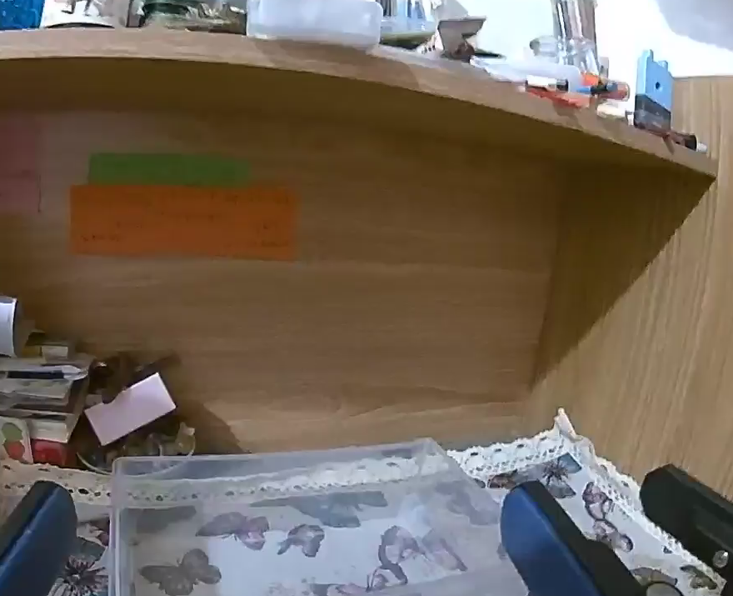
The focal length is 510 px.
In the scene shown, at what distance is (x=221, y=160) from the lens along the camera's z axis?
1.424ft

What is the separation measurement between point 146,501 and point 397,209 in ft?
1.17

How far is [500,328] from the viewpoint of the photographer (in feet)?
1.94

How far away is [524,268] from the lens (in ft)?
1.92

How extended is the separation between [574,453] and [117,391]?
47.3cm

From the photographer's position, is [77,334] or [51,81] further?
[77,334]

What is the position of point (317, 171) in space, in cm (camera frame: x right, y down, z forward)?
(-4.3, -11.9, 47.0)

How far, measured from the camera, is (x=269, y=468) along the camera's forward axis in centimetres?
36.9

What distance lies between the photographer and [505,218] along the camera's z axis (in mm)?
558

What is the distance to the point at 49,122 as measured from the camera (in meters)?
0.36

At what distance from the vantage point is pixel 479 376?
59.8 cm

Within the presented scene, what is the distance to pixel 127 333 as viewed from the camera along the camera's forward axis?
43.6cm

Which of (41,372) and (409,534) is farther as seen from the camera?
(409,534)

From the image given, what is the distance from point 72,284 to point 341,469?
288 millimetres

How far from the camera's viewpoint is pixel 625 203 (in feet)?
1.60

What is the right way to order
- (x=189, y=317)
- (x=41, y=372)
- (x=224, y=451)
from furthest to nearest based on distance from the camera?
1. (x=224, y=451)
2. (x=189, y=317)
3. (x=41, y=372)

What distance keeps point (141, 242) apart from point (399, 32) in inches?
11.28

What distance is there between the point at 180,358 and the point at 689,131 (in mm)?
538

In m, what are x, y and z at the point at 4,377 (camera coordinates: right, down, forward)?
(-0.259, 0.054, 0.300)

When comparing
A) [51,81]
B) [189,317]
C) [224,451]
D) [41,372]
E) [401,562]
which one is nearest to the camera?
[51,81]

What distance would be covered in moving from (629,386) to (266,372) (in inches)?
14.73

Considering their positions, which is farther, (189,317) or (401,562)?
(189,317)

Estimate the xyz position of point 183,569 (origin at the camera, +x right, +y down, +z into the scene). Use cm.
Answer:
(-12.7, 19.5, 31.5)
